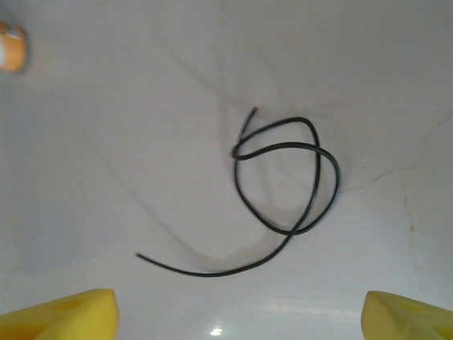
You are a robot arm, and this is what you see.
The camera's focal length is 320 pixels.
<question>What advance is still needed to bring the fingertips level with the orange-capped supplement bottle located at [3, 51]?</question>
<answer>30.2cm.</answer>
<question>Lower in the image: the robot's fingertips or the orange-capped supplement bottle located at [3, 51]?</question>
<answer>The robot's fingertips are lower in the image.</answer>
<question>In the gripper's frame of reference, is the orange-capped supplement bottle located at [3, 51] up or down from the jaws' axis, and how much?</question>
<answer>It's 5.6cm up in the gripper's frame.</answer>
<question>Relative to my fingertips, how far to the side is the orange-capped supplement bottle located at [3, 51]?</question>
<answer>Probably 25.6cm to the left.</answer>
